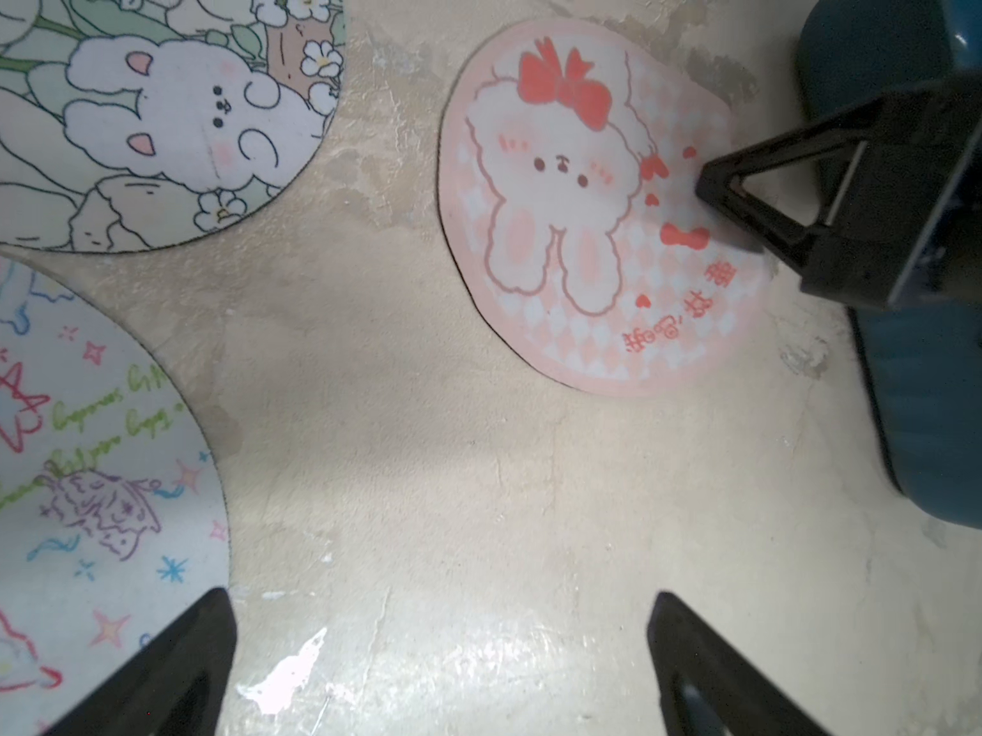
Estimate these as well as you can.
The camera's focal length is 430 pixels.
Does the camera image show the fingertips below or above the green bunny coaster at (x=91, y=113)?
Below
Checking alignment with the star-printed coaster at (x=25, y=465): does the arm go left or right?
Left
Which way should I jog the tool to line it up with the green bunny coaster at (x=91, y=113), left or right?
Left
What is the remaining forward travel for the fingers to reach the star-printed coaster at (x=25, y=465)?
3.8 centimetres
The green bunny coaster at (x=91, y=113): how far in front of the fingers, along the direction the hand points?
9.4 centimetres
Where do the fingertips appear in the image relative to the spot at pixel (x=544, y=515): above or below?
Below
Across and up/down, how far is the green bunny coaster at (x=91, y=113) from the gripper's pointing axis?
11.5 centimetres left, 9.5 centimetres up
